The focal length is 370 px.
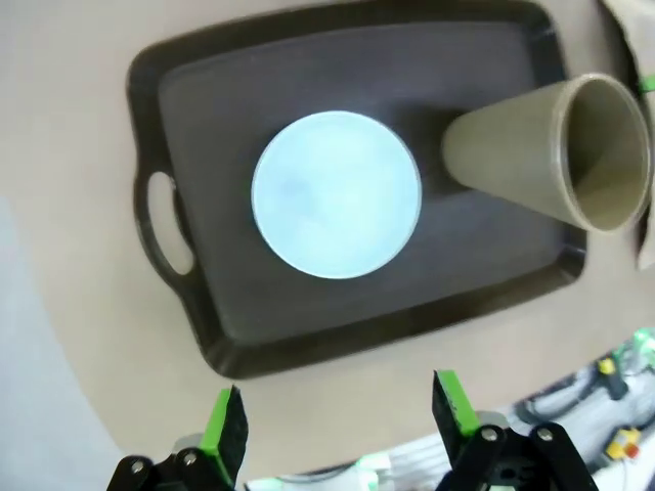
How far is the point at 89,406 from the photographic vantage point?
1.028 feet

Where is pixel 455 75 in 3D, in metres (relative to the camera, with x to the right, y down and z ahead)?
(0.124, -0.165, 0.303)

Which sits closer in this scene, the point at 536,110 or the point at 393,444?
the point at 536,110

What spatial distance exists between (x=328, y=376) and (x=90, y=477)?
347mm

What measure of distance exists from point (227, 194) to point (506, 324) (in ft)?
1.087

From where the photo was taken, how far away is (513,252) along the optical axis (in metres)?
0.361

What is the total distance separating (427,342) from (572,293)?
0.729 feet

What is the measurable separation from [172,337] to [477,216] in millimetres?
310

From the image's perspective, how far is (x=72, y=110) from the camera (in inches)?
9.71

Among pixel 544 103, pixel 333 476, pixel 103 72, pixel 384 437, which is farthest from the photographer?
pixel 333 476

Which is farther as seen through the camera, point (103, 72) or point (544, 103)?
point (103, 72)

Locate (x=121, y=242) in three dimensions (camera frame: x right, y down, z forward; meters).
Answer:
(-0.170, -0.009, 0.284)

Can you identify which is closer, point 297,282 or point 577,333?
point 297,282

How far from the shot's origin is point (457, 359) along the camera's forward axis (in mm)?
386

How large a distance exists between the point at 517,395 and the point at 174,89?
529 mm

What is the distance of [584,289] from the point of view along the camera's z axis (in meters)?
0.410

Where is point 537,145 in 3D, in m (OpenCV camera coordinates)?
(0.118, -0.059, 0.174)

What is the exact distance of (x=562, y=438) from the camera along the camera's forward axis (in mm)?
78

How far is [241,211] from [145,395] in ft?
0.682

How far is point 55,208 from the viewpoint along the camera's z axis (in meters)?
0.264

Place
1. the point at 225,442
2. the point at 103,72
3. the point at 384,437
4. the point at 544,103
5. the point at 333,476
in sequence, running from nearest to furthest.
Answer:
the point at 225,442
the point at 544,103
the point at 103,72
the point at 384,437
the point at 333,476

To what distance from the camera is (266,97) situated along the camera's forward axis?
0.278 m

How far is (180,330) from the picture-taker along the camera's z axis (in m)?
0.313
